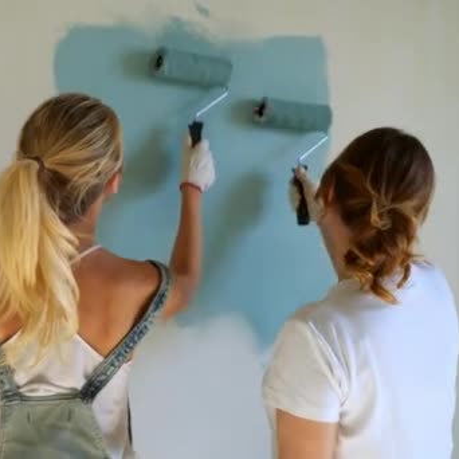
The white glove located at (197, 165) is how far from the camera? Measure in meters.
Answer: The white glove located at (197, 165) lies at roughly 1.831 meters from the camera.
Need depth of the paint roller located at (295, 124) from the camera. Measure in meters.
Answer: The paint roller located at (295, 124) is at a depth of 1.989 meters.
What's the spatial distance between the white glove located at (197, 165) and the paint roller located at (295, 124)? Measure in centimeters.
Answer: The distance from the white glove located at (197, 165) to the paint roller located at (295, 124) is 30.2 centimeters.
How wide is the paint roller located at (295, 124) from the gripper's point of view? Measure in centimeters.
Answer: The paint roller located at (295, 124) measures 16.3 centimeters across.
